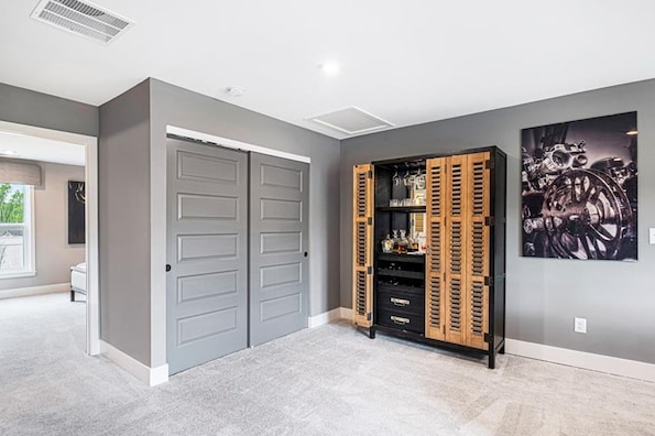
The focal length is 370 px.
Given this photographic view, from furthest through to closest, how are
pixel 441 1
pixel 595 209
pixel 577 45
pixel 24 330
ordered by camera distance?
1. pixel 24 330
2. pixel 595 209
3. pixel 577 45
4. pixel 441 1

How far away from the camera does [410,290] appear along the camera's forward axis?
3.83 m

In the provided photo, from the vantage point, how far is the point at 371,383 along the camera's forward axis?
291 cm

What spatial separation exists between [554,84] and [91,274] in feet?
14.8

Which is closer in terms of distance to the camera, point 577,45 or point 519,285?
point 577,45

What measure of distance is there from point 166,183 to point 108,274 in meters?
1.19

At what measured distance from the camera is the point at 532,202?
3512 mm

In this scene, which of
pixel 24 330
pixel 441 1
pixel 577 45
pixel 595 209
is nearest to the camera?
pixel 441 1

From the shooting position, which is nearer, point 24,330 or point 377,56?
point 377,56

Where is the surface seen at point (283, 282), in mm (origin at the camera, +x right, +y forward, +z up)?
(-497, 4121, -726)

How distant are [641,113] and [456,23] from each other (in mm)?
2027

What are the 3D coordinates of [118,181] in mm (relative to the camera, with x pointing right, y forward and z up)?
(-1889, 3289, 333)

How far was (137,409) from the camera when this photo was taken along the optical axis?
8.14ft

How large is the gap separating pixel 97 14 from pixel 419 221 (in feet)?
11.4

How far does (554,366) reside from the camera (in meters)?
3.31

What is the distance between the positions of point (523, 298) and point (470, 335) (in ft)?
2.20

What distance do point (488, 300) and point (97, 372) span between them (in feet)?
11.4

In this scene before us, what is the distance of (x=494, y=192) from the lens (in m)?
3.30

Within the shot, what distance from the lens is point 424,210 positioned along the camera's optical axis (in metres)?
4.10

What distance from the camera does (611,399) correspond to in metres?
2.67

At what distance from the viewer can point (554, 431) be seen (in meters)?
2.27

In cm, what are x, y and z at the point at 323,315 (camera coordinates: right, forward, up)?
(-6, 464, -123)

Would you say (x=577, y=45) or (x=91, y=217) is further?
(x=91, y=217)
